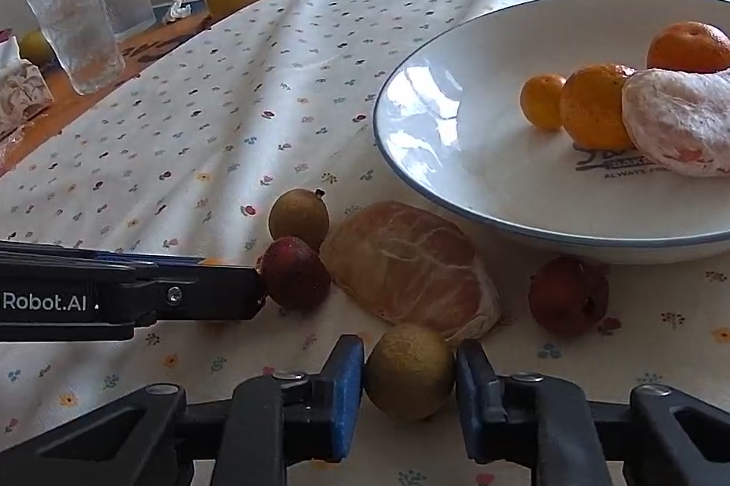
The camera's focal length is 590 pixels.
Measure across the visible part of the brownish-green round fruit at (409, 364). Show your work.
Actual size ≈ 2.4 cm
Edge pixels: (409, 323), (409, 422)
Size in the image = 422 − 323 = 99 px
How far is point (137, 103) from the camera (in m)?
0.44
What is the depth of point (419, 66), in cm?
27.5
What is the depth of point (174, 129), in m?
0.37
